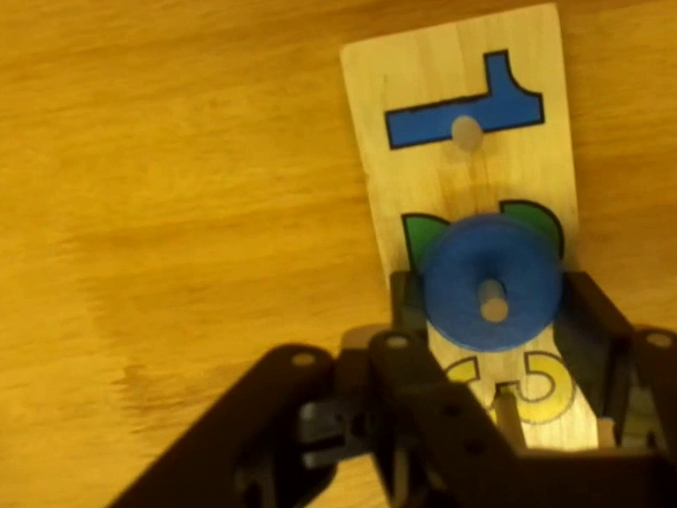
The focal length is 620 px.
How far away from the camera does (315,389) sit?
0.111 m

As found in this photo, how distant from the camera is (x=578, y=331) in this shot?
15.0cm

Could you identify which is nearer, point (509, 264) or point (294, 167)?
point (509, 264)

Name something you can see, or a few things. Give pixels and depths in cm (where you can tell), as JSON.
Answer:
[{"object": "smooth blue ring", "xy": [461, 298]}, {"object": "short round peg", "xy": [467, 133], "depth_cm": 15.6}, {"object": "table", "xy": [97, 217], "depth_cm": 18.6}]

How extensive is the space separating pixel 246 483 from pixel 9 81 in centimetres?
13.8

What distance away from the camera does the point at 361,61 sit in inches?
6.10

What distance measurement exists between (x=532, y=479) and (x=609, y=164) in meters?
0.110

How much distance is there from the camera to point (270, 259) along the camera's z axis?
0.606ft

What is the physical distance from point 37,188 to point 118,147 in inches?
1.11

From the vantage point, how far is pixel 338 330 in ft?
0.625

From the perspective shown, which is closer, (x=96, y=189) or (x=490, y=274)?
(x=490, y=274)

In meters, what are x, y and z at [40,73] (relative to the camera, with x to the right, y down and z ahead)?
(-0.080, -0.049, 0.173)

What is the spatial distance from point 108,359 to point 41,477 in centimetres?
5.6

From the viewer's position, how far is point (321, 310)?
0.189 m

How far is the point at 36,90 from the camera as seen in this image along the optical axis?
0.175m

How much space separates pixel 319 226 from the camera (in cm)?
17.9

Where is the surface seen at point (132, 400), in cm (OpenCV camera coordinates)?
(-6.6, 4.7, 20.8)

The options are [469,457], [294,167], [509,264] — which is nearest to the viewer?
[469,457]
